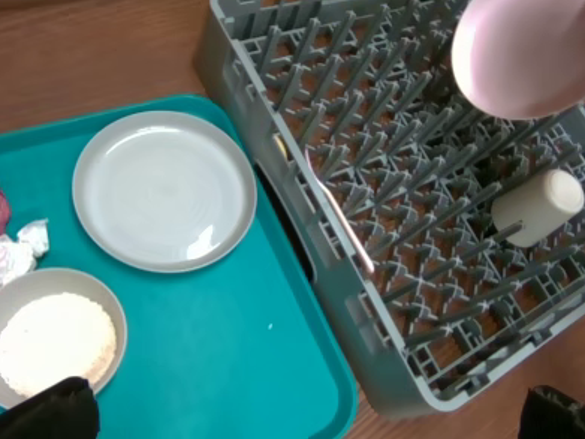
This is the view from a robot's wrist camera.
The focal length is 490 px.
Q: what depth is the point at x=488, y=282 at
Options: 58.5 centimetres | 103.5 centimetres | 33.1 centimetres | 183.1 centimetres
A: 58.5 centimetres
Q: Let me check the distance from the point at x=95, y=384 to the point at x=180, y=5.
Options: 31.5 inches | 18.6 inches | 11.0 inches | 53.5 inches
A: 18.6 inches
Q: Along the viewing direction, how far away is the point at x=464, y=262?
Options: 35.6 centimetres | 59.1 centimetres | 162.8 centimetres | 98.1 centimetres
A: 59.1 centimetres
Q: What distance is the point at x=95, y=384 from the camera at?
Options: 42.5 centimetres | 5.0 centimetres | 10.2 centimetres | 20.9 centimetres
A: 42.5 centimetres
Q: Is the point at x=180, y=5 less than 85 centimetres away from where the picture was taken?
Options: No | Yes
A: Yes
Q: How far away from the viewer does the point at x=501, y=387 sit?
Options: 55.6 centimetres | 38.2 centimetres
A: 55.6 centimetres
